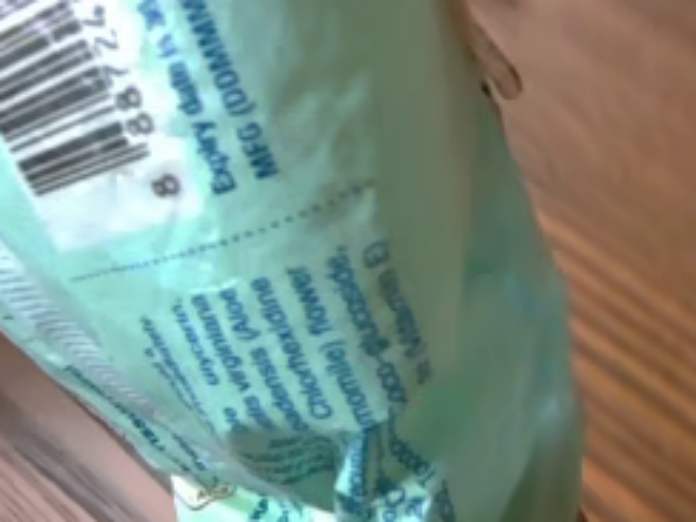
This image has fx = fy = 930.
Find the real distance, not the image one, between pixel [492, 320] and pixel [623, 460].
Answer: 13.0cm
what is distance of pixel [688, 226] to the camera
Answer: 19.0cm
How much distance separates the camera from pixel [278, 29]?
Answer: 6.6cm
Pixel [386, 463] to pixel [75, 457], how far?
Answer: 21.3cm
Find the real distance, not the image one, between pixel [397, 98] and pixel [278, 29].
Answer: 1.1cm
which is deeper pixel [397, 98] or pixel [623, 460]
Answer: pixel [623, 460]
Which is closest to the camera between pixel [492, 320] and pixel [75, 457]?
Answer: pixel [492, 320]
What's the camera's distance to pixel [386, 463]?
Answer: 7.6cm
